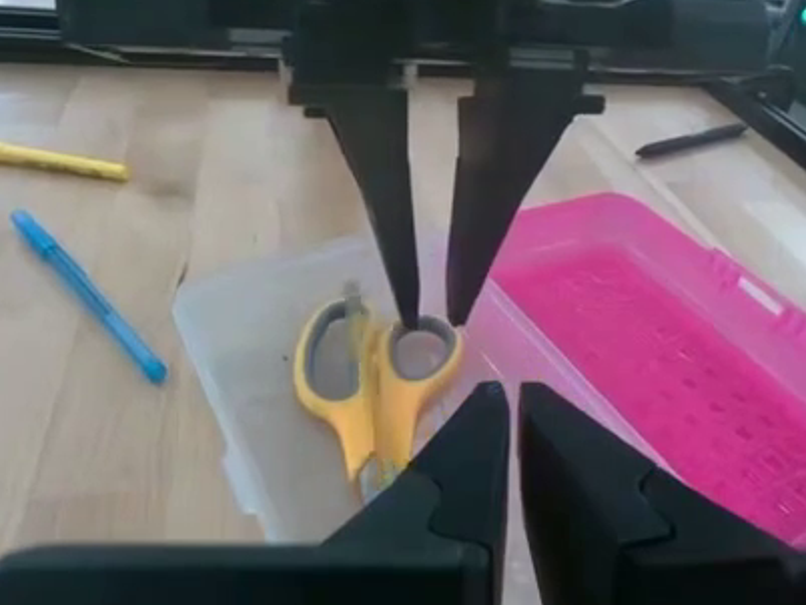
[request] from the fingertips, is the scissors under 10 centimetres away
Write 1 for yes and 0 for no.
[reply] 0
